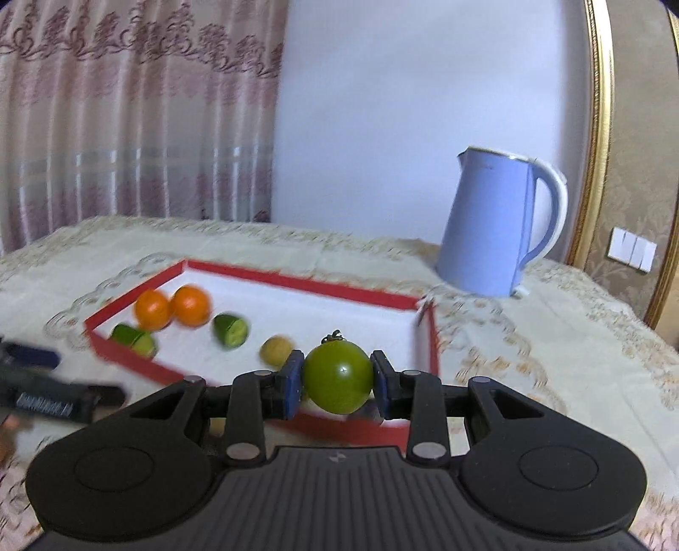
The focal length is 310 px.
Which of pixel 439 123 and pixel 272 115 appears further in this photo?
pixel 272 115

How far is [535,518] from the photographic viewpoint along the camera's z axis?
3.3 cm

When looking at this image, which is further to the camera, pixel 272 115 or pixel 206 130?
pixel 272 115

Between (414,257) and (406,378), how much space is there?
51.9 centimetres

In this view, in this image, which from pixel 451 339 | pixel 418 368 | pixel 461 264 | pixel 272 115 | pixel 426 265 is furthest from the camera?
pixel 272 115

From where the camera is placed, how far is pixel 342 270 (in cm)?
50.0

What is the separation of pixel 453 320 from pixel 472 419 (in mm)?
325

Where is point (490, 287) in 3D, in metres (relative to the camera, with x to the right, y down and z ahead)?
(0.246, 0.009, 0.465)

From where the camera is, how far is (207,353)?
27.7 cm

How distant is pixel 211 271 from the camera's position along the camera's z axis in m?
0.392

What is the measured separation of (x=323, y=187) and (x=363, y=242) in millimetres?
703

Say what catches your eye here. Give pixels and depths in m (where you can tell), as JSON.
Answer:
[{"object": "gilt-framed wallpapered panel", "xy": [636, 126]}, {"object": "pale blue electric kettle", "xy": [497, 224], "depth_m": 0.436}, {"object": "green tomato", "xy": [337, 377], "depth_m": 0.120}]

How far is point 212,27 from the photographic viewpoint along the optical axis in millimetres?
842

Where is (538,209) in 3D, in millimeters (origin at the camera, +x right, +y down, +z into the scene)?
(648, -233, 853)

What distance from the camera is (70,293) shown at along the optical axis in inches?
13.13

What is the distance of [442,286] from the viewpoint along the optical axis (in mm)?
487

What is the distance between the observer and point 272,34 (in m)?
1.091

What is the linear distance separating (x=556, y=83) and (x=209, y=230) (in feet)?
3.664
